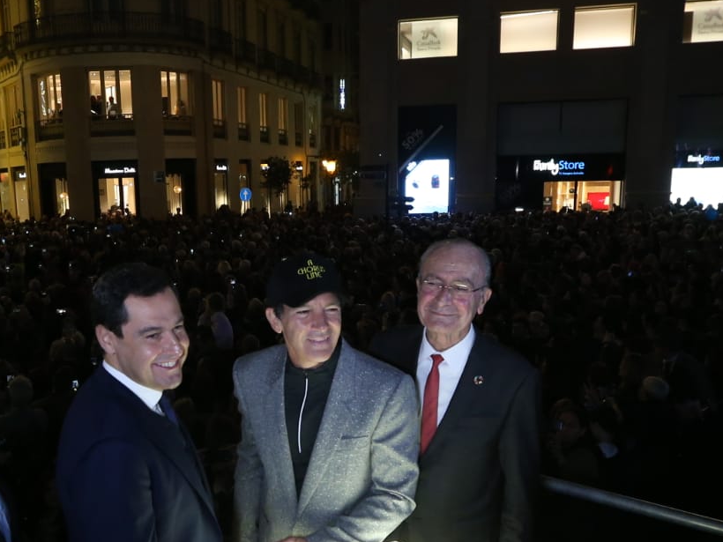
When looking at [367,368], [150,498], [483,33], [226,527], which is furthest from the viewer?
[483,33]

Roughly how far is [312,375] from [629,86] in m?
33.2

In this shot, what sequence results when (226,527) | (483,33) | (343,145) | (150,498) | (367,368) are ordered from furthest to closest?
(343,145) > (483,33) > (226,527) > (367,368) > (150,498)

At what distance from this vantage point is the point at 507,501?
351 cm

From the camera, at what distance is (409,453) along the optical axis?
320 cm

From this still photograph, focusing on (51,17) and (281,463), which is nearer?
(281,463)

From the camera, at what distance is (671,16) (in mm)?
33495

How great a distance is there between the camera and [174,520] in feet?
8.61

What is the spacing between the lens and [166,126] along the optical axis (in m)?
37.5

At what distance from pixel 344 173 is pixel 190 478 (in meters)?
55.8

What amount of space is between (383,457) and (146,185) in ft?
116

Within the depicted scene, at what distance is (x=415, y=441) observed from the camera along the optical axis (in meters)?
3.22

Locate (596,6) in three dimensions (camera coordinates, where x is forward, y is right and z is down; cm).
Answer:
(3384, 878, -1003)

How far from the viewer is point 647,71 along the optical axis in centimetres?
3357

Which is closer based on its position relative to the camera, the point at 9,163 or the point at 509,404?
the point at 509,404

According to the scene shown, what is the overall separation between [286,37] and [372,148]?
18.7 meters

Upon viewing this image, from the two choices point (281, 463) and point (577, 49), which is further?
point (577, 49)

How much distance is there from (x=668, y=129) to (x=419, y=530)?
1306 inches

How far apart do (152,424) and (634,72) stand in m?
33.9

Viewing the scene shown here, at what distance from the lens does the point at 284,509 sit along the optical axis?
322cm

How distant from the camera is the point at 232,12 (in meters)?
42.2

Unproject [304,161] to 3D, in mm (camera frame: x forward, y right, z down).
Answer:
(54515, -4154, -7203)

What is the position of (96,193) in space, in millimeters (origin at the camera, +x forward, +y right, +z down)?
(36078, -12487, -3605)
